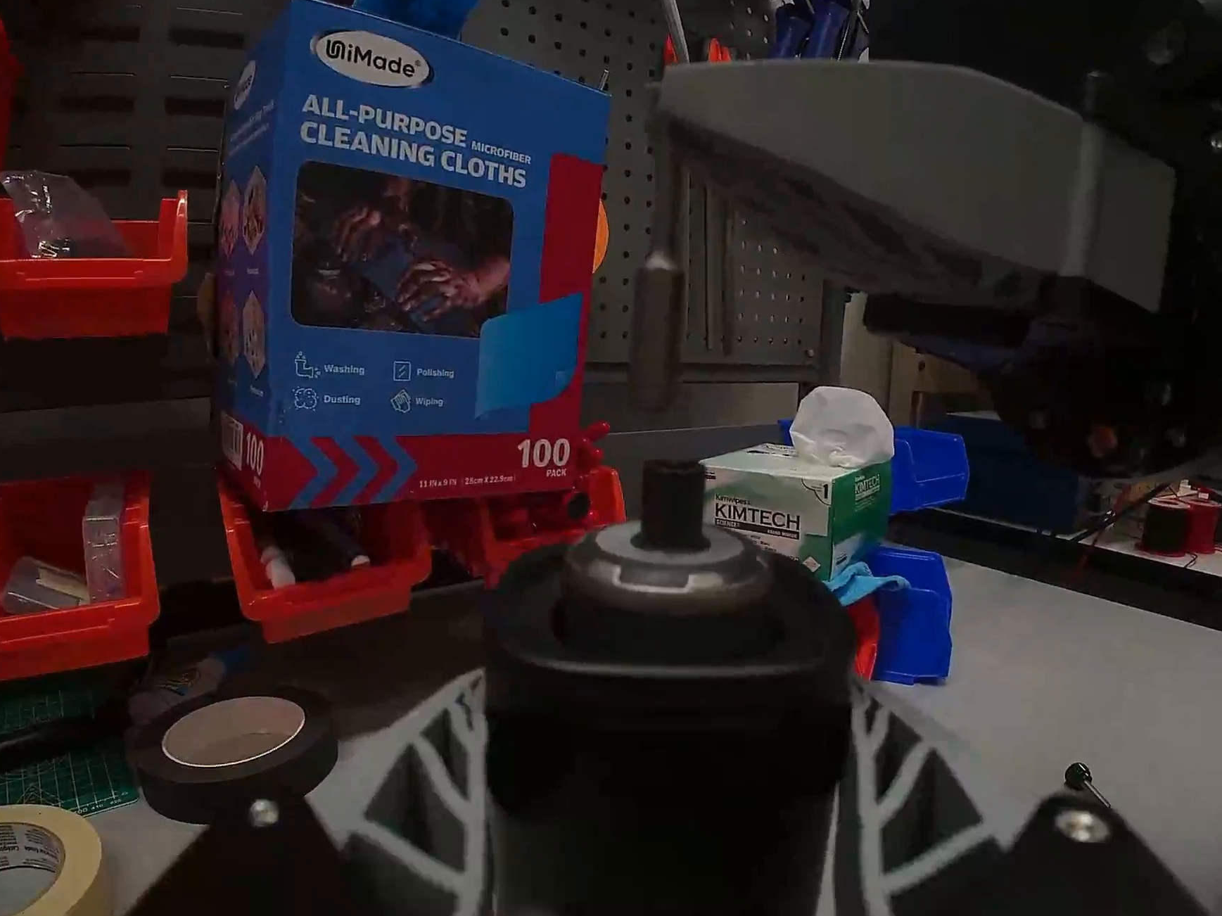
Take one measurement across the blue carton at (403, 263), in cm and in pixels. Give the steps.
Actual size ≈ 23.4 cm
Endpoints: (382, 500), (424, 31)
Size in the image = √((424 − 382)² + (500 − 31)²) = 471 px
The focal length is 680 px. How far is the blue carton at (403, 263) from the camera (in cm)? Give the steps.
Depth = focal length × actual size ÷ size in the image = 680 × 23.4 ÷ 471 = 33.8 cm
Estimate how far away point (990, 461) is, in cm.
96.6
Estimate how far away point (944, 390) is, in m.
1.15
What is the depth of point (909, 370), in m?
1.12
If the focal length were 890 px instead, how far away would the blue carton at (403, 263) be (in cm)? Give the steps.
Depth = focal length × actual size ÷ size in the image = 890 × 23.4 ÷ 471 = 44.2 cm
